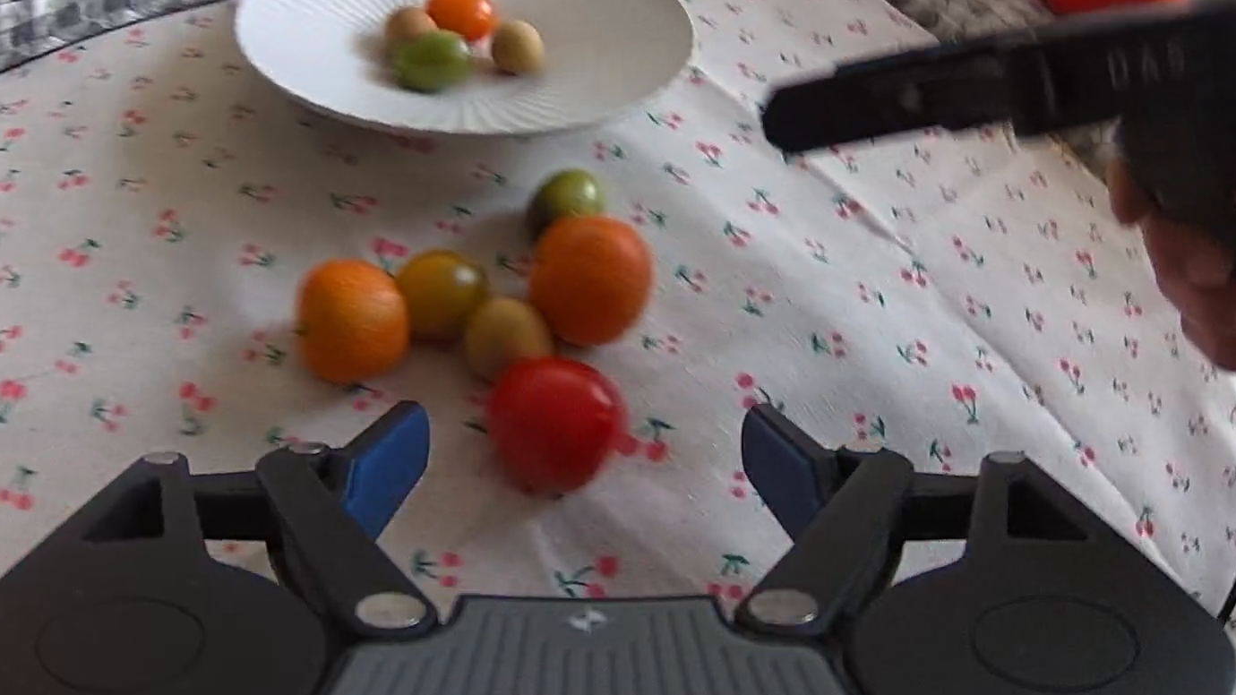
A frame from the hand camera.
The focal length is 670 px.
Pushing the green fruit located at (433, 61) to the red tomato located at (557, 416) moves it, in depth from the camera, closer
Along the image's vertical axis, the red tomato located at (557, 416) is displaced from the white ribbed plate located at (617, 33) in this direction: down.
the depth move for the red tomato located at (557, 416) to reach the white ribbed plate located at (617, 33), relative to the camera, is farther
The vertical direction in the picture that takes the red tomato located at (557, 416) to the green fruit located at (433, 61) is up.
